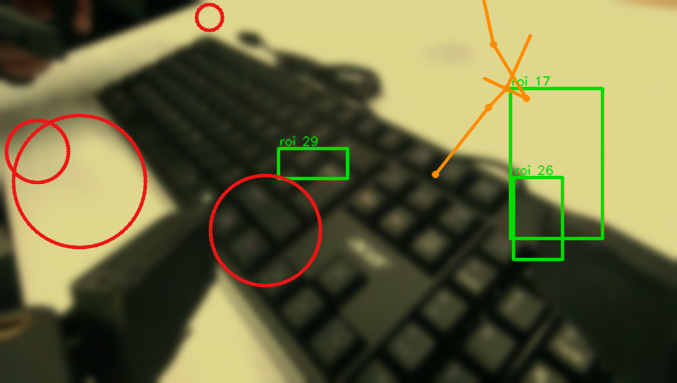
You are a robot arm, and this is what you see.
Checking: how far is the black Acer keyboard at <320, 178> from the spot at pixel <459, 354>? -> 4.2 in
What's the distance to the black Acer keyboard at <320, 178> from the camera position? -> 7.5 in
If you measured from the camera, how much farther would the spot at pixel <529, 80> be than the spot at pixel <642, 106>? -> 1.6 in
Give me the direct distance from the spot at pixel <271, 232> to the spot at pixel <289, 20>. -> 12.9 in
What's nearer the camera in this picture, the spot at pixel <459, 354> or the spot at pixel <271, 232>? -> the spot at pixel <459, 354>
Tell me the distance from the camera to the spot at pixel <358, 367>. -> 4.9 in
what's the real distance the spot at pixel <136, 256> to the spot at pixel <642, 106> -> 10.9 in
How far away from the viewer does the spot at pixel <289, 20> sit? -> 16.2 in
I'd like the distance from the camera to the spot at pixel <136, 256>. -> 2.5 in
